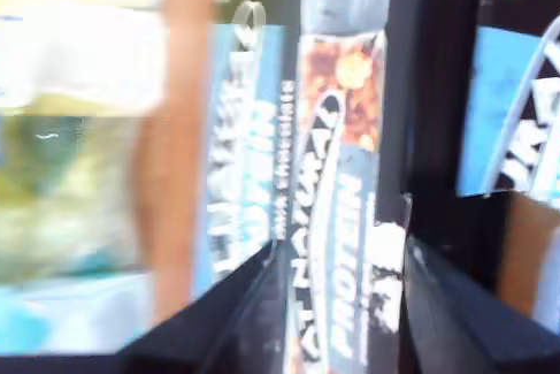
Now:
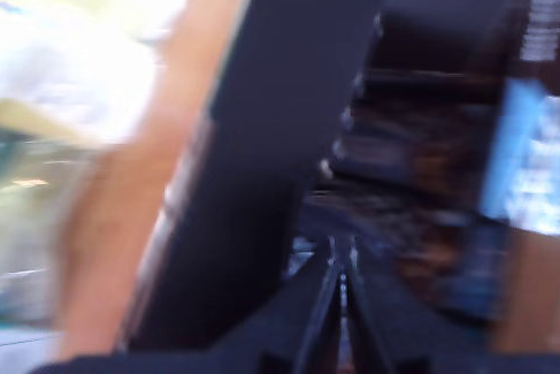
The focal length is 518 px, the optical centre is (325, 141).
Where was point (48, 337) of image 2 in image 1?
[145, 277]
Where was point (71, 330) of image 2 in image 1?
[160, 268]
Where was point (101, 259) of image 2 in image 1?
[166, 207]
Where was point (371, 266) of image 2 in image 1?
on the gripper
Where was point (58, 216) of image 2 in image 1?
[126, 179]
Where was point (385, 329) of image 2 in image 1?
on the gripper
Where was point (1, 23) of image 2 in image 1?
[14, 32]
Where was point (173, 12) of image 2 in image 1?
out of view
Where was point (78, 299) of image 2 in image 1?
[159, 243]
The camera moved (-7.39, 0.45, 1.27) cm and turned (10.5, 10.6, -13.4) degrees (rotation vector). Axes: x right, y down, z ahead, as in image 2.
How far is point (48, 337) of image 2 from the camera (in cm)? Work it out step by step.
In image 1: (145, 277)
Lens distortion: small
With the camera's turn undone = (145, 277) rotated by (-10.5, -10.6, 13.4) degrees = (-31, 336)
Parallax in x = -31 - 48 = -79 px
Pixels from centre = -31 - 325 = -356 px
Depth = (focal length · move right - pixels from centre · move ahead) / parallax = (518 · (-7.39) - (-356) · 1.27) / (-79) = (-3828.02 - (-452.12)) / (-79) = -3375.9 / (-79) = 42.7 cm
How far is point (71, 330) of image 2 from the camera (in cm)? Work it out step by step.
In image 1: (160, 268)
Lens distortion: small
With the camera's turn undone = (160, 268) rotated by (-10.5, -10.6, 13.4) degrees = (-9, 329)
Parallax in x = -9 - 71 = -80 px
Pixels from centre = -9 - 325 = -334 px
Depth = (focal length · move right - pixels from centre · move ahead) / parallax = (518 · (-7.39) - (-334) · 1.27) / (-80) = (-3828.02 - (-424.18)) / (-80) = -3403.84 / (-80) = 42.5 cm
